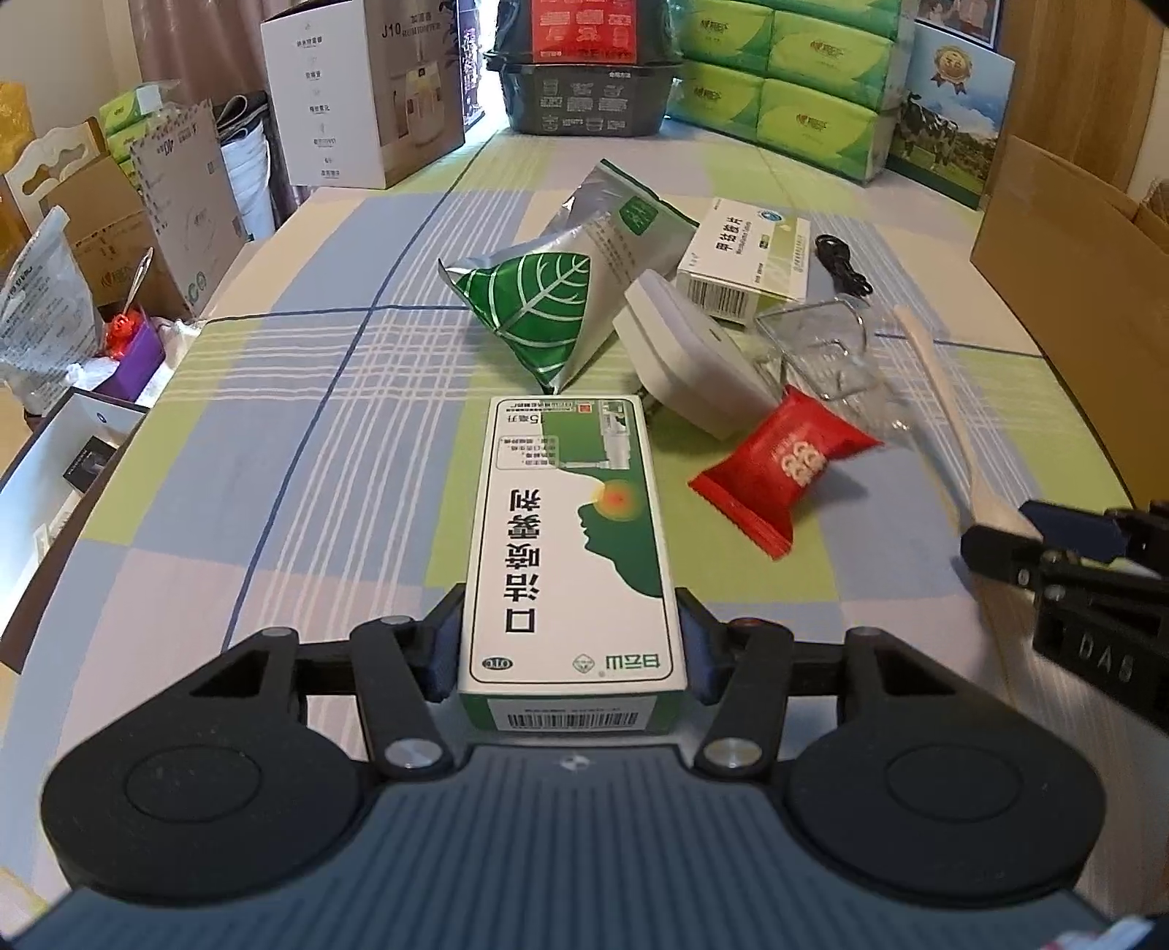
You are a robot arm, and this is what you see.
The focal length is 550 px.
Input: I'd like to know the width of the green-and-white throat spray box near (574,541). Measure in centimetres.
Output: 5.4 centimetres.
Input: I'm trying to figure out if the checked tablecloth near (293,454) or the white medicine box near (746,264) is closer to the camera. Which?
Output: The checked tablecloth.
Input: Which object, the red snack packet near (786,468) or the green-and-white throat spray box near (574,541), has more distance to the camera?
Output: The red snack packet.
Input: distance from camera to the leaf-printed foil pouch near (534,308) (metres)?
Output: 0.246 metres.
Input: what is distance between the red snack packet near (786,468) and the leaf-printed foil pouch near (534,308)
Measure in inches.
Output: 5.3 inches.
